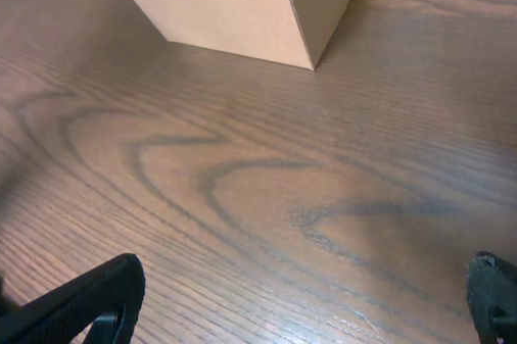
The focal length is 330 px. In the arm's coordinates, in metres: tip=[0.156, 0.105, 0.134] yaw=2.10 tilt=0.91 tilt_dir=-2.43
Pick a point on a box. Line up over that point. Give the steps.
Box: at (261, 17)
Going straight down, the gripper lands at: (355, 305)
Error right in the picture ≈ -0.056 m
Error up in the picture ≈ 0.219 m
Picture right, in the arm's axes = (cos(yaw), sin(yaw)) = (cos(2.10), sin(2.10)) = (-0.505, 0.863)
Picture up, in the arm's axes = (-sin(yaw), cos(yaw)) = (-0.863, -0.505)
Move = error right · picture right + error up · picture up = -0.056 · (-0.505, 0.863) + 0.219 · (-0.863, -0.505) = (-0.161, -0.159) m
New position = tip + move = (0.156, 0.105) + (-0.161, -0.159) = (-0.005, -0.054) m
Length of the move = √((-0.161)² + (-0.159)²) = 0.226 m
Lined up to begin with (within 0.02 m)? 0.226 ≥ 0.02, so no
